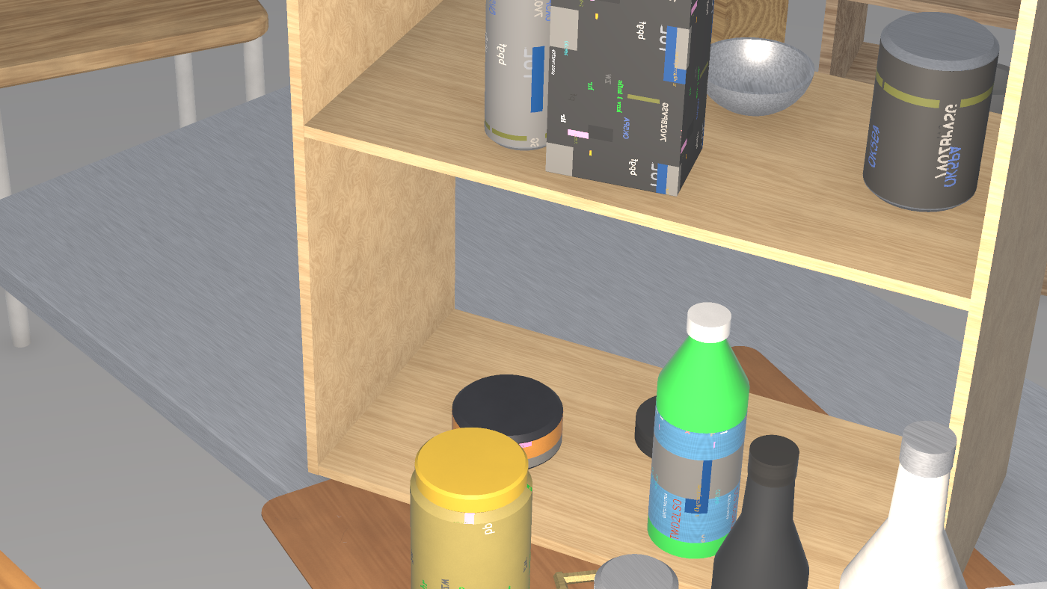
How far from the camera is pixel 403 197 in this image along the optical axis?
1638 millimetres

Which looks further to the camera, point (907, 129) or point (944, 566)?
point (907, 129)

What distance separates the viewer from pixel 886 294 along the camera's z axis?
3313 mm

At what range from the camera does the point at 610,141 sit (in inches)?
54.34

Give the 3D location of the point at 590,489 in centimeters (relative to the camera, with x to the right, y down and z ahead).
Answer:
(5.0, 14.7, 160.4)

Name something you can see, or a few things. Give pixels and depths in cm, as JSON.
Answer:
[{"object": "can", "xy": [513, 412], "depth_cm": 162.2}]

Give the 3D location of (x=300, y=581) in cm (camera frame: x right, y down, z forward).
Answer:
(-28.6, 36.8, 274.5)

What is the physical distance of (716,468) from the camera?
4.913ft

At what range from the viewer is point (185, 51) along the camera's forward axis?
9.833 ft

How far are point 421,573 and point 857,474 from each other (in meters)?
0.375

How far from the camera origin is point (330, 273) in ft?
5.097

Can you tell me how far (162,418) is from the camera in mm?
3018

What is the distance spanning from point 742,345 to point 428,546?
451mm

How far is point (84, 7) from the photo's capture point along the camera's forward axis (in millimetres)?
3049

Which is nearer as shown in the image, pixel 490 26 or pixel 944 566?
pixel 944 566

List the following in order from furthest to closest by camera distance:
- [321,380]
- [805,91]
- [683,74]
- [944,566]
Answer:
1. [321,380]
2. [805,91]
3. [683,74]
4. [944,566]

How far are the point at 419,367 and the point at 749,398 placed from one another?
26.6 cm

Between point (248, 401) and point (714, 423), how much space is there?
0.418m
